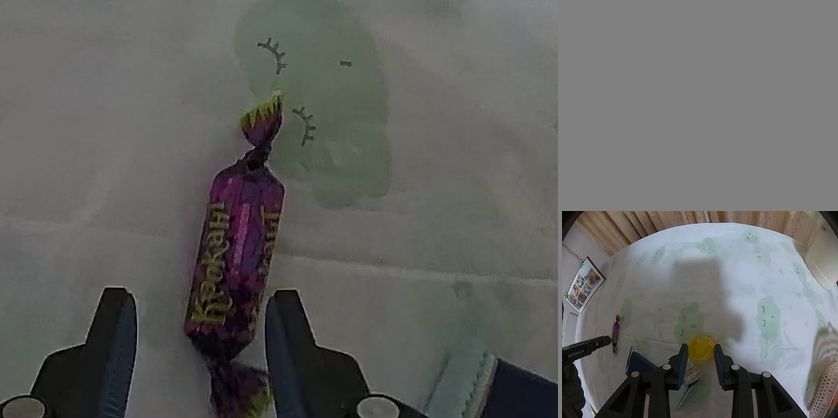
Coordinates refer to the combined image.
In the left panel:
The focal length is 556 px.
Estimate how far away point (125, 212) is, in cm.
14.2
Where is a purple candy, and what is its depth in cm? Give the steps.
Position in the image: (237, 256)
Edge pixels: (196, 258), (269, 264)
Span in the image = √((269 − 196)² + (264 − 258)²) = 73 px
Actual span ≈ 1.9 cm
Distance = focal length × actual span / span in the image = 556 × 1.9 / 73 = 14.5 cm
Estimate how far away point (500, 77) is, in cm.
16.9
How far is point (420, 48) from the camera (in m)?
0.164
